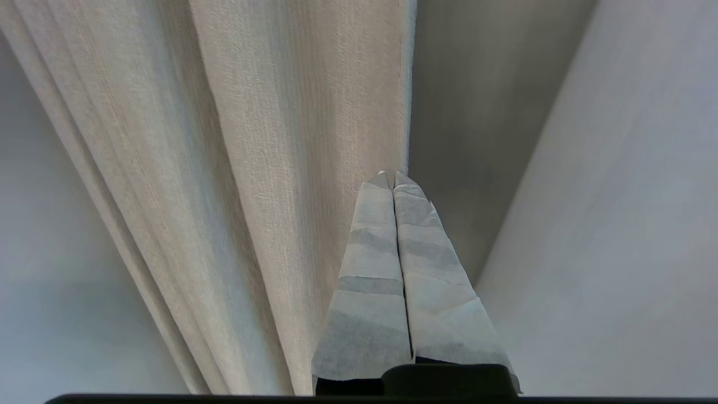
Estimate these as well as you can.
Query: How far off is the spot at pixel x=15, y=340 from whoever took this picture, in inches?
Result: approximately 21.3 inches
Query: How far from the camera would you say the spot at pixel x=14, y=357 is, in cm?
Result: approximately 55.4 centimeters
